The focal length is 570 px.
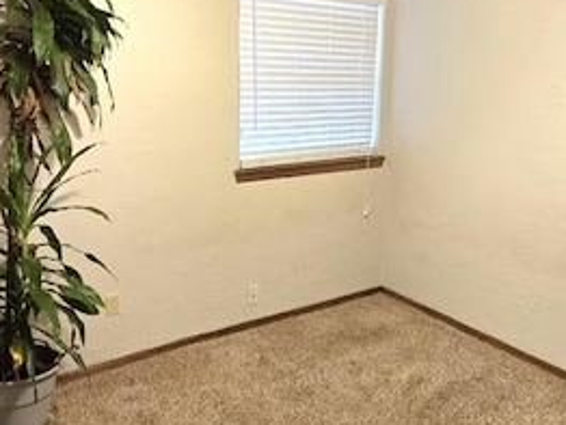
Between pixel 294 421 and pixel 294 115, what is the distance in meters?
1.57

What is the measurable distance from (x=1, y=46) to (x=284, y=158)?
1.49 m

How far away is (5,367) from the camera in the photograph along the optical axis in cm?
217

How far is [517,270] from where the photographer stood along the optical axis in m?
2.84

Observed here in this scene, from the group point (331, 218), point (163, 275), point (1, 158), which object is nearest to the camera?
point (1, 158)

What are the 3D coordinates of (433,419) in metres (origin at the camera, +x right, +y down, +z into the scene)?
(0.63, 0.85, 2.39)

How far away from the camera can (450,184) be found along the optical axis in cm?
311

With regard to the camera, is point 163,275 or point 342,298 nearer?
point 163,275

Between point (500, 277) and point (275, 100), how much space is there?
151 centimetres

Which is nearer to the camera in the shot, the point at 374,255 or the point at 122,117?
the point at 122,117

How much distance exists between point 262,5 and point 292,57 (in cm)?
32

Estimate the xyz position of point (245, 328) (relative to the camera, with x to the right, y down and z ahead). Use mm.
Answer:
(-194, 624, 3165)

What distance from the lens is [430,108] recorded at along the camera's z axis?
3.14 meters

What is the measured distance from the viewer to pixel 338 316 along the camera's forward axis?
3340 millimetres

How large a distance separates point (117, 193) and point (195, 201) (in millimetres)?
395

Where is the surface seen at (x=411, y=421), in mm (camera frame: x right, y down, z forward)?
(540, 854, 2380)

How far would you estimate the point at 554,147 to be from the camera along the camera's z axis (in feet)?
8.42

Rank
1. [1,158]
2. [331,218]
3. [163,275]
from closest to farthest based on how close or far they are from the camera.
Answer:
[1,158], [163,275], [331,218]

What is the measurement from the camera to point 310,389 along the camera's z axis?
2.61 metres

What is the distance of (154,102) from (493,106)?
1673mm

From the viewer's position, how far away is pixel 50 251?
251 centimetres

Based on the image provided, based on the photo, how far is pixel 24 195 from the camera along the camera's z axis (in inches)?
83.7

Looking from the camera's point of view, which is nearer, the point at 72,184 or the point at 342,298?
the point at 72,184
